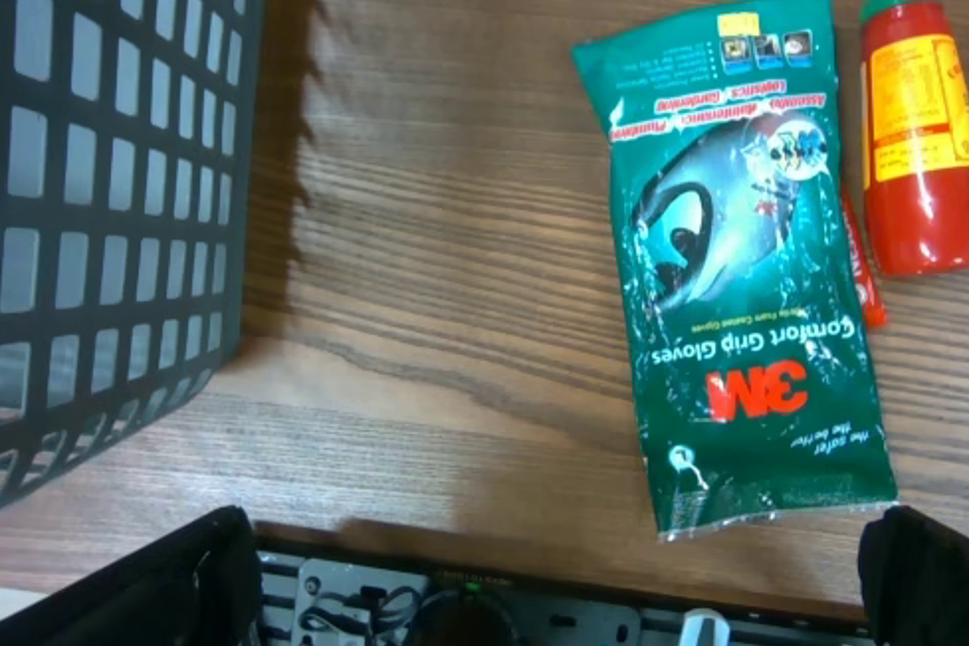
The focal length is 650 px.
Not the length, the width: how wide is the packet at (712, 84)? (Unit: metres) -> about 0.124 m
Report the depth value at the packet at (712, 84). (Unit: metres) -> about 0.339 m
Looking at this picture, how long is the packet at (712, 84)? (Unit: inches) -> about 11.1 in
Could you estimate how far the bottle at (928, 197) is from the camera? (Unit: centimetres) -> about 32.2 cm
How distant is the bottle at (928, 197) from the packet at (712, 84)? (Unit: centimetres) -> about 12.4 cm
